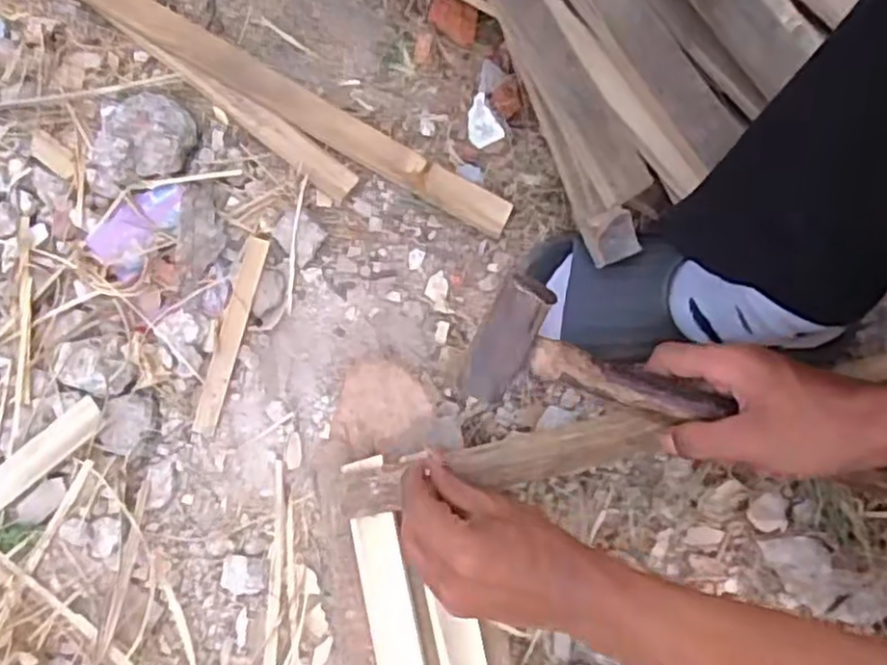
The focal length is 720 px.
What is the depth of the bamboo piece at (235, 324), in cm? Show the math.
Endpoints: (259, 236), (200, 435)
Actual span ≈ 17.1 cm
Span in pixels = √((259 − 200)² + (435 − 236)²) = 208 px
Depth = focal length × actual span / span in pixels = 720 × 17.1 / 208 = 59.2 cm
